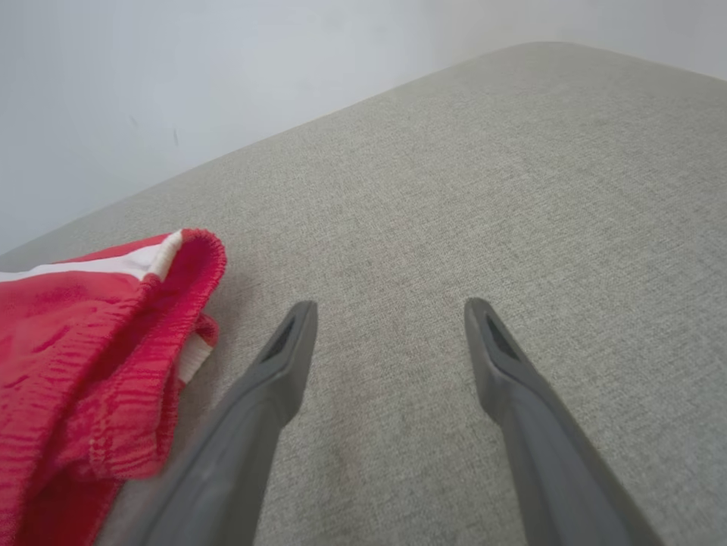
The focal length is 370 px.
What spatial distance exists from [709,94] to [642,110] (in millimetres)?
44

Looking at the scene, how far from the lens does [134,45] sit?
455mm

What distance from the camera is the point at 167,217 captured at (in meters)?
0.27

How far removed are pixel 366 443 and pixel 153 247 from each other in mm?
113

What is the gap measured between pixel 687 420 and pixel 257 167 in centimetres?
28.8

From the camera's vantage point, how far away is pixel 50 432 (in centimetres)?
11.1

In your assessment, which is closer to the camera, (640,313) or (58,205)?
(640,313)

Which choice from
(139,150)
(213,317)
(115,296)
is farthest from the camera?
(139,150)

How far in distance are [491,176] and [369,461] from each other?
0.490 ft

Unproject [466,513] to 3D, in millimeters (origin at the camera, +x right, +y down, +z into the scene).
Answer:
(28, 65, 94)

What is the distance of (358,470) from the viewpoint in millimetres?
110

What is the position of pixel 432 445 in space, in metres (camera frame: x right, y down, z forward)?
(0.021, 0.052, 0.108)

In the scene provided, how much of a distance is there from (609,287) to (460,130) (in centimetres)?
15.2

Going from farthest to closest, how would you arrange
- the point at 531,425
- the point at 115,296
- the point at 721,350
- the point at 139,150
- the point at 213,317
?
1. the point at 139,150
2. the point at 213,317
3. the point at 115,296
4. the point at 721,350
5. the point at 531,425

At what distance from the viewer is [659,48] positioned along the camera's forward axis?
54.2 cm

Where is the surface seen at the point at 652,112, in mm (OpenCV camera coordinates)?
(163, -91, 198)

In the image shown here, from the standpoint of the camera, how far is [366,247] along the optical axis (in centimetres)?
17.8

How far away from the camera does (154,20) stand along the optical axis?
1.463 ft

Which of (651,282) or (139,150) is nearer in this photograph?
(651,282)

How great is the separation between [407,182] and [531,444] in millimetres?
167

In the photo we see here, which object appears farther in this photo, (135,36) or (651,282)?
(135,36)

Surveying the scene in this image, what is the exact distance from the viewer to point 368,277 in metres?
0.16

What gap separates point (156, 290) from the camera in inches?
5.78
